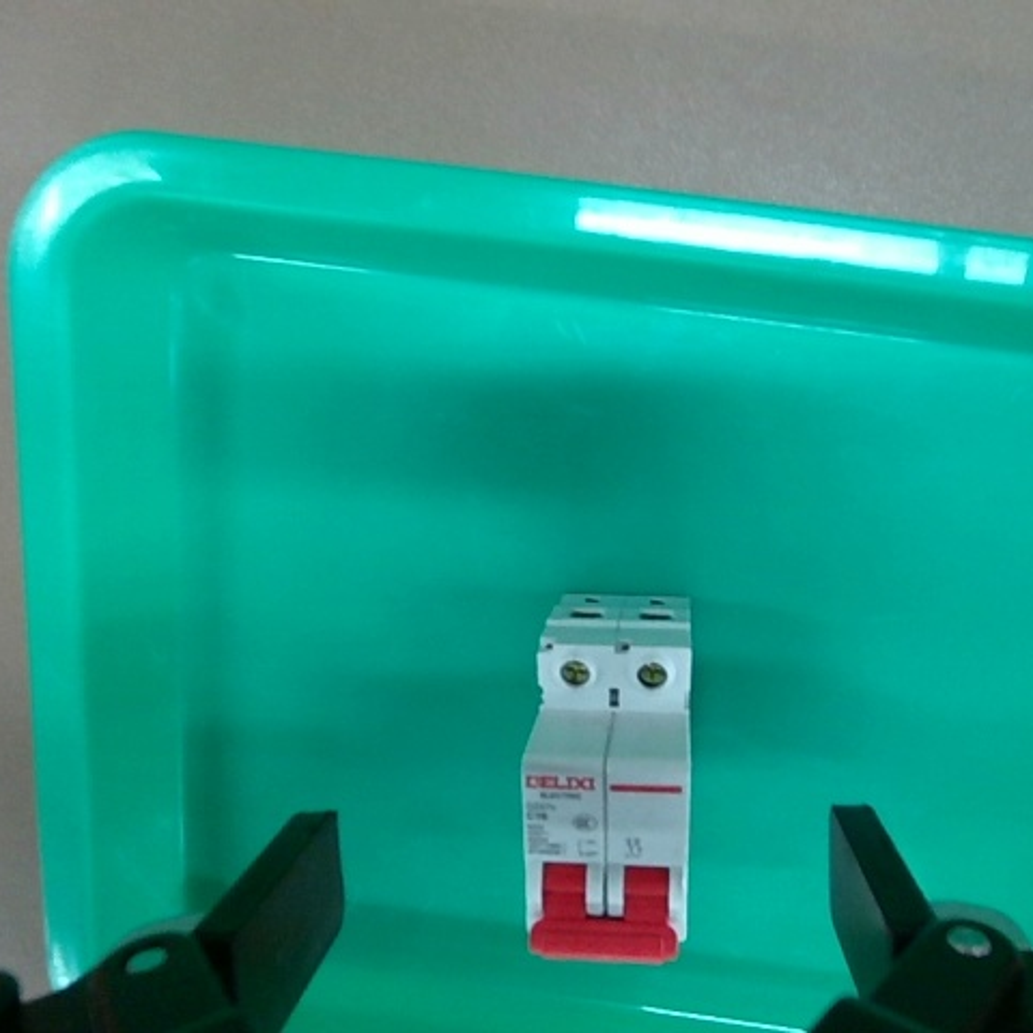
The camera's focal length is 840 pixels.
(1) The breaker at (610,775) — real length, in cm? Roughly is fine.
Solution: 9 centimeters
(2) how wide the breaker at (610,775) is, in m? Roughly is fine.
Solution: 0.03 meters
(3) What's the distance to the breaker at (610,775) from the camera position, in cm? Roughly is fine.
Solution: 17 centimeters
